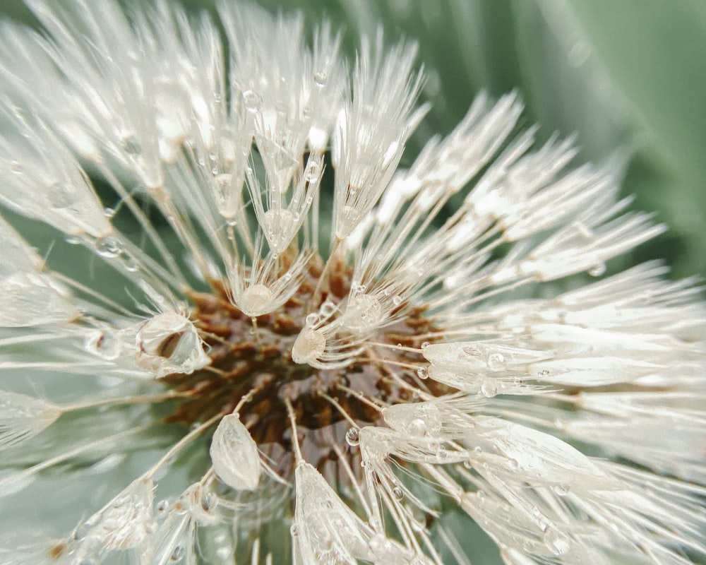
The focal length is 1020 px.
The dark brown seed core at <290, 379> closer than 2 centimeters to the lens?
No.
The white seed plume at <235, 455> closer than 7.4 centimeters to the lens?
Yes.
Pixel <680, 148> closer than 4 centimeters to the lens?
No.
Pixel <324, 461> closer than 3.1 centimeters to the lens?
No.
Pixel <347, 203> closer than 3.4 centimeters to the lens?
No.
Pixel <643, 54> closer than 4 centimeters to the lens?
No.
